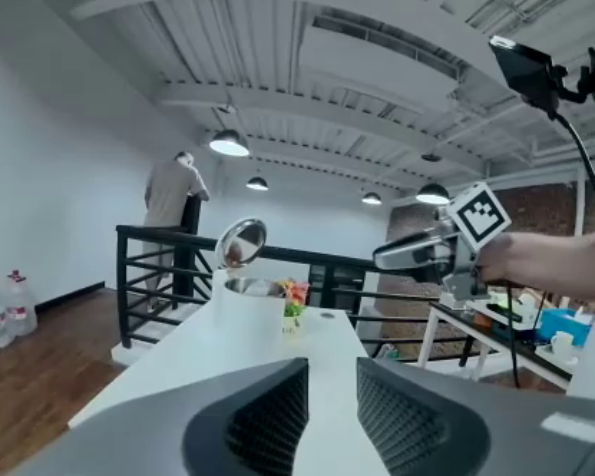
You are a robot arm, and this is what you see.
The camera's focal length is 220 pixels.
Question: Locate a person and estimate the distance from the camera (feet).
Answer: 177,195, 7 feet

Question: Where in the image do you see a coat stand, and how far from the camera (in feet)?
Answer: not found

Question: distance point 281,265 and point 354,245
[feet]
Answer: 6

